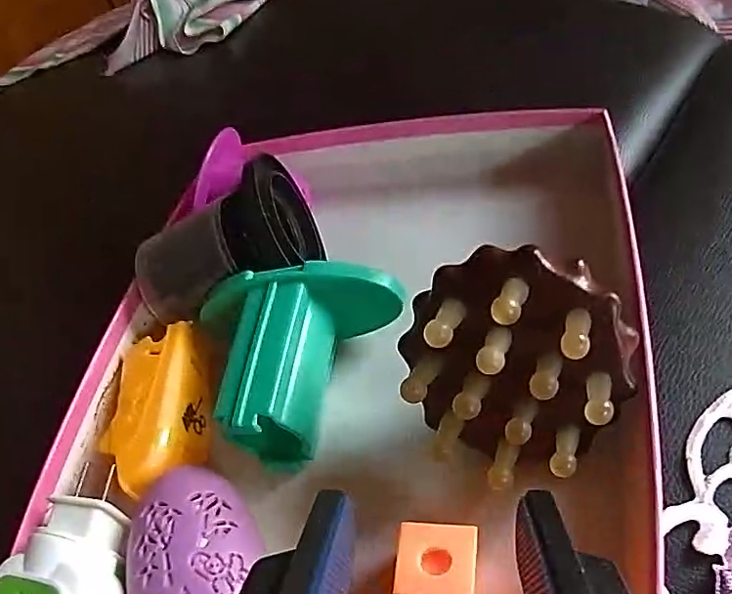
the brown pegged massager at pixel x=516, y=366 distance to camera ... 14.3 centimeters
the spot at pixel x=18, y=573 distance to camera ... 14.3 centimeters
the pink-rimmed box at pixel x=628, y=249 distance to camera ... 17.6 centimeters
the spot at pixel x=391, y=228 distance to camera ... 25.6 centimeters
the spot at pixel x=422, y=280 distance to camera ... 23.0 centimeters
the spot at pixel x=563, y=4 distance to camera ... 39.8 centimeters
